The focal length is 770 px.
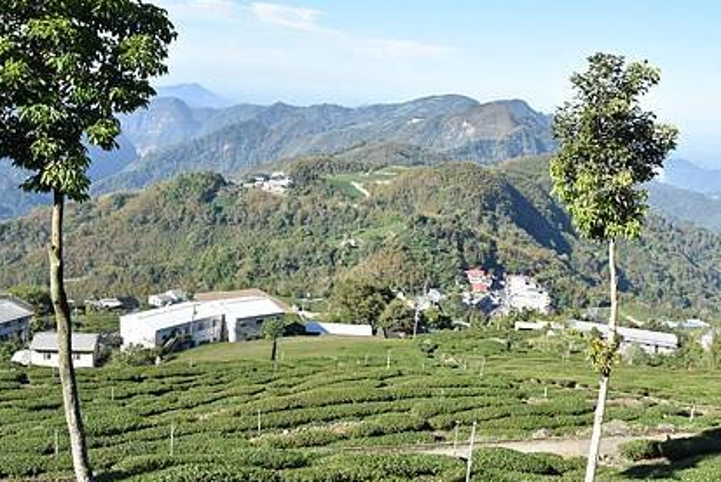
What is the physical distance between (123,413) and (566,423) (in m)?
26.2

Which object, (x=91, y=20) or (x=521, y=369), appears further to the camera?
(x=521, y=369)

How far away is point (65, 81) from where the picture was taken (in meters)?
11.0

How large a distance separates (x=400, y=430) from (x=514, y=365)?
37899 millimetres

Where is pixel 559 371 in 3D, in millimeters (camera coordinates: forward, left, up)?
(72108, -18480, -12089)

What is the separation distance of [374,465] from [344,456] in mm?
2491

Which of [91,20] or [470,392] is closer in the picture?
[91,20]

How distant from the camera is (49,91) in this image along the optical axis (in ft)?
35.9

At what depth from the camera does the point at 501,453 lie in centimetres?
3055

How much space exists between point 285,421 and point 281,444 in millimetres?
6209

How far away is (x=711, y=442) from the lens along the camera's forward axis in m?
36.5

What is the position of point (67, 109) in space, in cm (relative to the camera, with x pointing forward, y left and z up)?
(1097, 421, 189)

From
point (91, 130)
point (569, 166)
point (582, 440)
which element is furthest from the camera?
point (582, 440)

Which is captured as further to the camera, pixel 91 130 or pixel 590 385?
pixel 590 385

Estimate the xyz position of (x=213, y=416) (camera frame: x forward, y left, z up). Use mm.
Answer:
(46458, 8850, -10582)

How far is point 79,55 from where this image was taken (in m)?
10.8

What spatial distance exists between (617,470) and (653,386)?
108 feet

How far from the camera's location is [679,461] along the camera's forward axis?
33.7 m

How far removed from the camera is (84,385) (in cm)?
5975

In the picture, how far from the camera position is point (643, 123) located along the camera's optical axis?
18162 mm

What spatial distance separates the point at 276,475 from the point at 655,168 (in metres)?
14.9

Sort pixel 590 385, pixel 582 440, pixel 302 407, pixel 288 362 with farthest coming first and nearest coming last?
pixel 288 362
pixel 590 385
pixel 302 407
pixel 582 440

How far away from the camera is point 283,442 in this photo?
38661 millimetres
